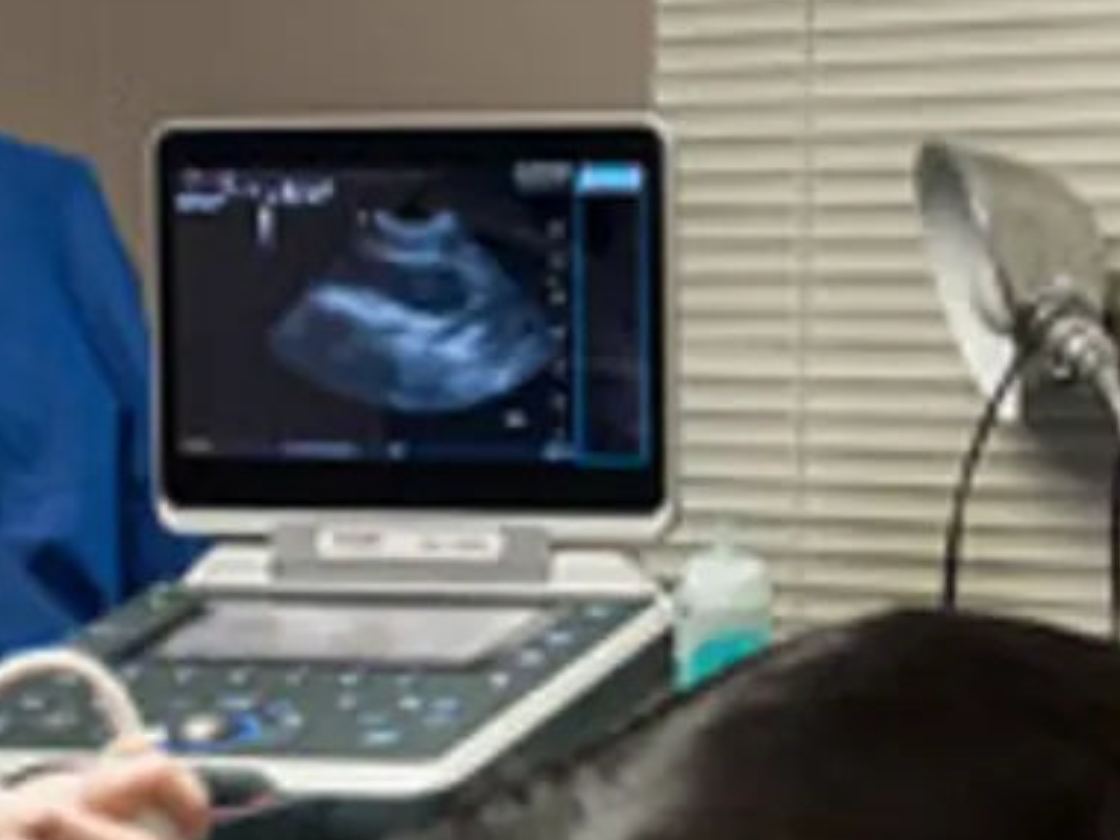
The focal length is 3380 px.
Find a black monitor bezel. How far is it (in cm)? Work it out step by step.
Position in the image: (405, 478)
Edges: (157, 284), (664, 378)
Apparent size = sqrt((664 - 157)**2 + (378 - 284)**2) = 516 px
True size ~ 35.7 cm
Depth = focal length * true size / apparent size = 3380 * 35.7 / 516 = 233.8 cm
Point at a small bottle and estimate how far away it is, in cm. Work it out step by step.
Position in the image: (720, 611)
Edges: (694, 685), (741, 549)
Apparent size = sqrt((741 - 694)**2 + (685 - 549)**2) = 144 px
True size ~ 10.0 cm
Depth = focal length * true size / apparent size = 3380 * 10.0 / 144 = 234.7 cm
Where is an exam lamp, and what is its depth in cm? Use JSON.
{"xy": [1044, 313], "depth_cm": 247.5}
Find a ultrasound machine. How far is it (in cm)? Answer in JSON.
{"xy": [390, 467], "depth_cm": 235.1}
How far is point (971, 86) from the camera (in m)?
2.841
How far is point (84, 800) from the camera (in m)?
1.564
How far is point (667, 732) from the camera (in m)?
1.487
